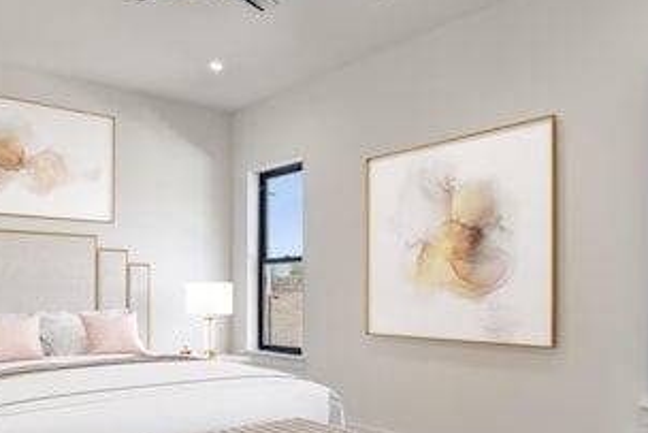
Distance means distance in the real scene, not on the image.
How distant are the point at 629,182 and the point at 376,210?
71.6 inches

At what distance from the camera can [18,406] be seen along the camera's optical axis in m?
2.51

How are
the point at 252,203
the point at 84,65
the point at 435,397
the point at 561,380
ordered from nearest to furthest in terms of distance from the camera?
the point at 561,380 → the point at 435,397 → the point at 84,65 → the point at 252,203

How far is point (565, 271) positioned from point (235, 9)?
252cm

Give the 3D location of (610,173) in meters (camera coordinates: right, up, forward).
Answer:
(1.50, 0.21, 3.34)

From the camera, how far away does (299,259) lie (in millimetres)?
5529

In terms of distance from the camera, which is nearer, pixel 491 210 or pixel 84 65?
pixel 491 210

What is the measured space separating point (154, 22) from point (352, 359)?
8.94 feet

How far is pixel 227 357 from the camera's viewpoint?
18.7 feet

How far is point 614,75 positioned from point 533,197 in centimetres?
74

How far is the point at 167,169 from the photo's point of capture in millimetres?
5752

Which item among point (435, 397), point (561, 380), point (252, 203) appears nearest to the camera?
point (561, 380)

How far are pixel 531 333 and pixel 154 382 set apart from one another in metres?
2.10

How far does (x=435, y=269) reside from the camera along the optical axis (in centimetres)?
415

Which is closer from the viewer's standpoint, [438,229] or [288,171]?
[438,229]

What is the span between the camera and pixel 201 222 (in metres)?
5.93

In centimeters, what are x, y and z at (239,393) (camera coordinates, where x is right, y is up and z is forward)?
(-42, -88, 302)

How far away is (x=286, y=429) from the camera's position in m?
2.77

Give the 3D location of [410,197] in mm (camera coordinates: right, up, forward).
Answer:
(597, 113, 4388)

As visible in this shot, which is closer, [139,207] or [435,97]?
[435,97]

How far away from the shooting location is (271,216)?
5.98 metres

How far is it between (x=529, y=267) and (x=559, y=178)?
527 mm

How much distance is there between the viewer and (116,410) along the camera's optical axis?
2.59 metres
